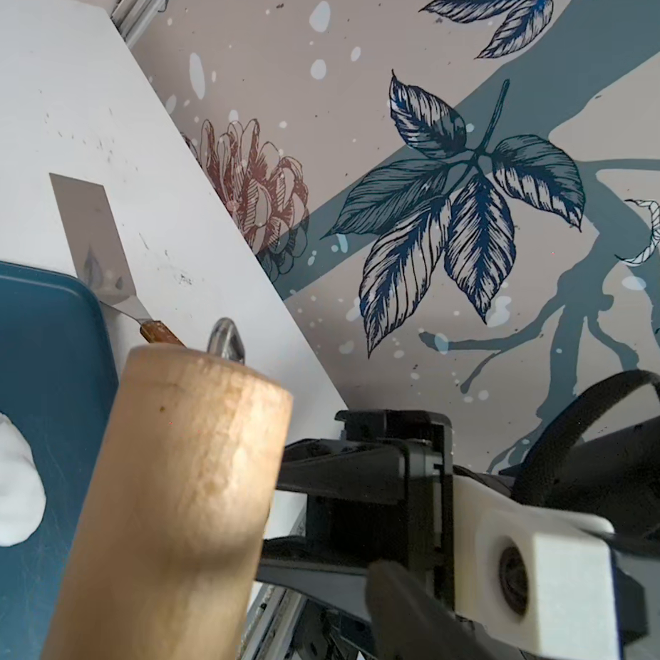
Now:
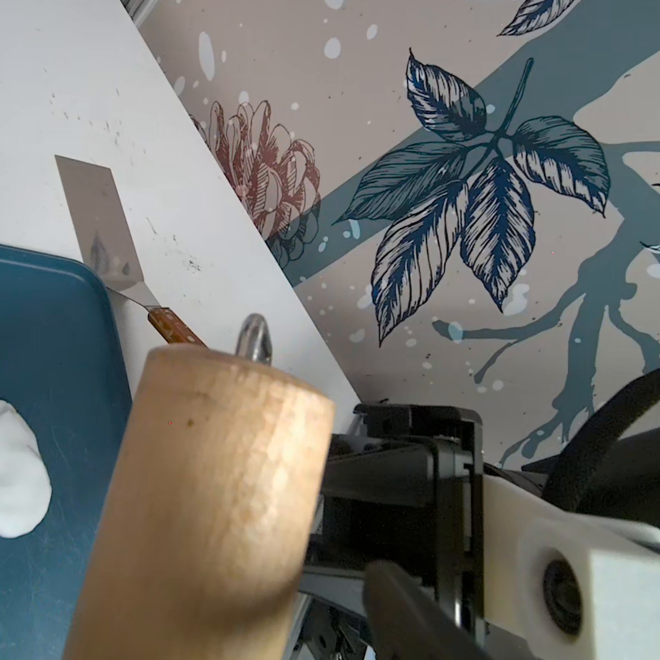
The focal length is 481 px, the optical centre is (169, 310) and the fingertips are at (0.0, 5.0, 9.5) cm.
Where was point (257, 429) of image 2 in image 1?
[220, 414]
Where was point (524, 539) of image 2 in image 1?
[482, 530]
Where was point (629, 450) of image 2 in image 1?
[591, 451]
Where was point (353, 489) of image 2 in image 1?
[331, 488]
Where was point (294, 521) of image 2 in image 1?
[253, 495]
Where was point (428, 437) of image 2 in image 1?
[401, 439]
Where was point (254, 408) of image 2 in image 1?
[216, 395]
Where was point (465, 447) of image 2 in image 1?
[435, 448]
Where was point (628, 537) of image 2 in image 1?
[575, 525]
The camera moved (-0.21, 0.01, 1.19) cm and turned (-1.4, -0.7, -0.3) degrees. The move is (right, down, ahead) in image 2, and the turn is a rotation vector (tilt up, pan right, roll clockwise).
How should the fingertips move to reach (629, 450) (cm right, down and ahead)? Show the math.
Same point in image 1: (591, 451)
Lens distortion: small
Without the rotation = (591, 451) rotated by (1.4, 0.7, 0.3) degrees = (598, 442)
Parallax in x = 598 - 629 = -31 px
Pixels from centre = 598 - 169 = 429 px
Depth = (focal length * move right - pixels from centre * move ahead) / parallax = (481 * (-0.21) - 429 * 1.19) / (-31) = (-101.01 - 510.51) / (-31) = -611.52 / (-31) = 19.7 cm
Right of the camera ≈ 18.9 cm
Down from the camera ≈ 5.4 cm
Offset = (right, down, depth) - fingertips = (18.9, 5.4, 19.7) - (0.0, 5.0, 9.5) = (18.9, 0.4, 10.2) cm
Between the fingers? no
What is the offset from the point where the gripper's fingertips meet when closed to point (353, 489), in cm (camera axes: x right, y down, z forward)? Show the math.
Same point in image 1: (331, 488)
Lens distortion: small, but non-square pixels can throw off triangulation
Estimated depth ≈ 19.2 cm
Right of the camera ≈ 7.3 cm
Down from the camera ≈ 6.7 cm
Offset = (right, down, depth) - fingertips = (7.3, 6.7, 19.2) - (0.0, 5.0, 9.5) = (7.3, 1.7, 9.7) cm
Between the fingers? no
